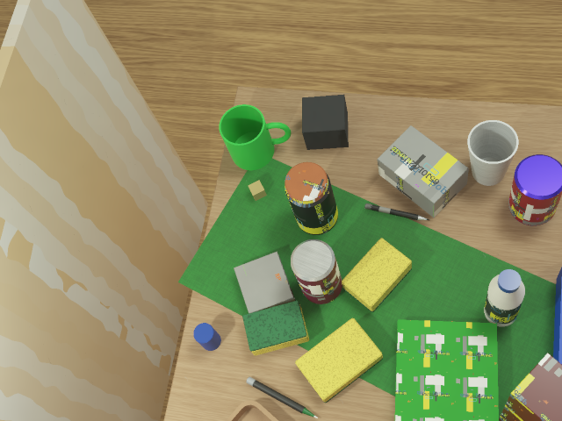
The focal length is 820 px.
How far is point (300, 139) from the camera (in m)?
1.418
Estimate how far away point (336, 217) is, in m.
1.329
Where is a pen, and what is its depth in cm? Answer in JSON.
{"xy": [279, 396], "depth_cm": 123.5}
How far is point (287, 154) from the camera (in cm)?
141.1
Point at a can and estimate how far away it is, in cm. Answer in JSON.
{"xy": [536, 189], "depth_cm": 119.4}
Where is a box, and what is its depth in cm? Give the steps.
Pixel: (325, 122)
Edges: (323, 96), (326, 148)
Apparent span = √((326 - 323)² + (148 - 96)²) = 52 px
Real span ≈ 8.8 cm
Distance = focal length · real span / apparent span = 820 · 8.8 / 52 = 138.8 cm
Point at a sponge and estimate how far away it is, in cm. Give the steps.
Pixel: (339, 360)
Edges: (309, 383), (369, 337)
Apparent span = √((369 - 309)² + (383 - 337)²) = 76 px
Real span ≈ 11.3 cm
Distance = focal length · real span / apparent span = 820 · 11.3 / 76 = 121.9 cm
